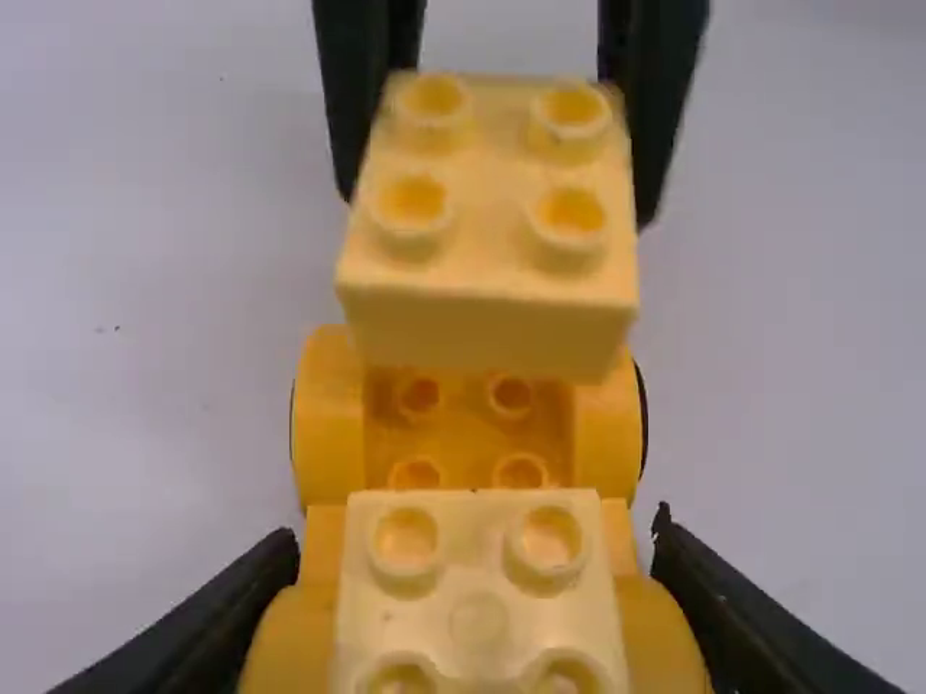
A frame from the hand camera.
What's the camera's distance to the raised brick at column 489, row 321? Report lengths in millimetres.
64mm, roughly.
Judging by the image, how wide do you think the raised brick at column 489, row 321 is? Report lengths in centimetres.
3.3cm wide.
